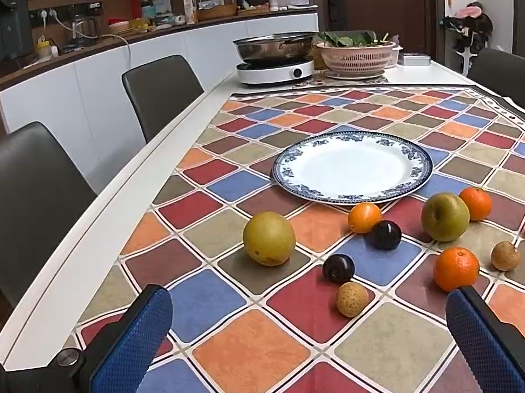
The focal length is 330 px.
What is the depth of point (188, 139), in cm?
63.8
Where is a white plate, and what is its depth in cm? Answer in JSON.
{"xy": [341, 166], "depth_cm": 47.4}
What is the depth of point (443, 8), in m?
2.110
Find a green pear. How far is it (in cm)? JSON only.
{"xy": [446, 212], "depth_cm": 29.7}
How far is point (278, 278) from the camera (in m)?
0.296
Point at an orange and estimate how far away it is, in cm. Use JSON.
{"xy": [455, 268], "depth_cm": 24.8}
